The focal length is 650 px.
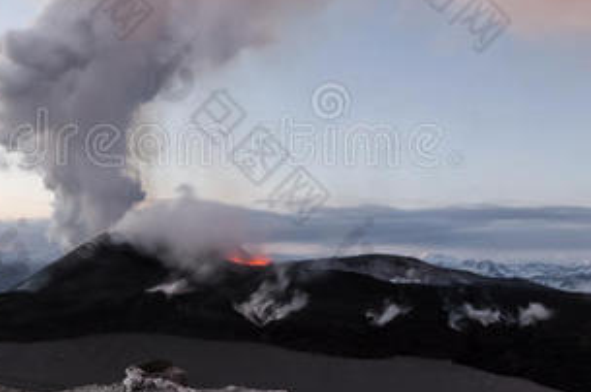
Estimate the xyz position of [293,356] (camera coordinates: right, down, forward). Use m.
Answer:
(-0.28, 9.87, 41.92)

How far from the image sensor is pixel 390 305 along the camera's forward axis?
47.3 meters

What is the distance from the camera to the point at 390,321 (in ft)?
149

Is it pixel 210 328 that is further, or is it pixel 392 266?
pixel 392 266

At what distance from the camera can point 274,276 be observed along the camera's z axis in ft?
169

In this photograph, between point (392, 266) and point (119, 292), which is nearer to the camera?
point (119, 292)

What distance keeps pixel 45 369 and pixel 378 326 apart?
69.4 ft

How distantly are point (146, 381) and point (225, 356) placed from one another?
27.9 meters

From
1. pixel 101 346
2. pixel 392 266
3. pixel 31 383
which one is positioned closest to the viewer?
pixel 31 383

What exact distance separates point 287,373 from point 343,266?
756 inches

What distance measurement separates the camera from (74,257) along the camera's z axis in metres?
57.7

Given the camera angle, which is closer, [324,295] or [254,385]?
[254,385]

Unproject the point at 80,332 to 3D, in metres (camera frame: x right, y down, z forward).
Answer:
(-14.73, 9.35, 44.56)

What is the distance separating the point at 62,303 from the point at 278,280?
53.2 ft

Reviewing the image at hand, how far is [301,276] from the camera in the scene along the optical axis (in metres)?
51.2

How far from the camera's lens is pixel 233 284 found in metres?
50.9

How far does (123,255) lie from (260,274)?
43.9 feet

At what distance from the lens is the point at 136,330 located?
45.0 meters

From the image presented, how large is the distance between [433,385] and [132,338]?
62.9ft

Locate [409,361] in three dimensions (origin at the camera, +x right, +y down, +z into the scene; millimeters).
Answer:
(6737, 9971, 41699)

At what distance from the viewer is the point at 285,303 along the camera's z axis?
4752 centimetres

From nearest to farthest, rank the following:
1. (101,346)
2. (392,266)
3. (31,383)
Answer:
(31,383)
(101,346)
(392,266)

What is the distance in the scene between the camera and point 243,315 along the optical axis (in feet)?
152
